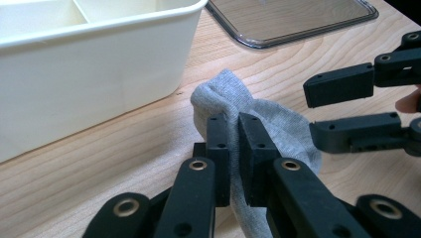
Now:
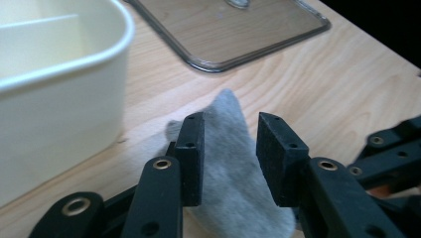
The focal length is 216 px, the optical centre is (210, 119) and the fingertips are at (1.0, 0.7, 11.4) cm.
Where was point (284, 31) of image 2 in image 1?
[327, 17]
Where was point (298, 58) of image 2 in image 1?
[338, 43]
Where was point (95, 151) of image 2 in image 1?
[160, 96]
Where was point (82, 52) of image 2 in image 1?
[156, 9]
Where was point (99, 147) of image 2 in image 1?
[163, 93]
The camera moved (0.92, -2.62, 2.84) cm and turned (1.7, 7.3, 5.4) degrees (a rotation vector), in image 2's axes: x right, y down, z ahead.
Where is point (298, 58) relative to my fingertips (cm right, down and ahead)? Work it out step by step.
In image 1: (338, 43)
Lens distortion: small
Corrected for the turn = (338, 43) rotated by (-1.7, -7.3, -5.4) degrees = (296, 45)
Shift in y = 45 − 58 = -13 px
Pixels from centre = 45 − 119 = -74 px
Depth = (focal length × move down − pixels from centre × move ahead) / shift = (216 × (-2.62) − (-74) × 2.84) / (-13) = (-565.92 − (-210.16)) / (-13) = -355.76 / (-13) = 27.4 cm
Right of the camera = (x − centre x) × depth / focal length = (298 − 210) × 27.4 / 216 = 11.2 cm
Down from the camera = (y − centre y) × depth / focal length = (58 − 119) × 27.4 / 216 = -7.7 cm
Offset = (right, down, depth) − fingertips = (11.2, -7.7, 27.4) − (1.0, 0.7, 11.4) = (10.2, -8.4, 16.0) cm
Between the fingers? no
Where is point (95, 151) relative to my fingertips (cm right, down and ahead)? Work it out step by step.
In image 1: (160, 96)
Lens distortion: small
Corrected for the turn = (160, 96) rotated by (-1.7, -7.3, -5.4) degrees = (128, 108)
Shift in y = 108 − 151 = -43 px
Pixels from centre = 108 − 119 = -11 px
Depth = (focal length × move down − pixels from centre × move ahead) / shift = (216 × (-2.62) − (-11) × 2.84) / (-43) = (-565.92 − (-31.24)) / (-43) = -534.68 / (-43) = 12.4 cm
Right of the camera = (x − centre x) × depth / focal length = (95 − 210) × 12.4 / 216 = -6.6 cm
Down from the camera = (y − centre y) × depth / focal length = (151 − 119) × 12.4 / 216 = 1.8 cm
Offset = (right, down, depth) − fingertips = (-6.6, 1.8, 12.4) − (1.0, 0.7, 11.4) = (-7.6, 1.1, 1.0) cm
Between the fingers? no
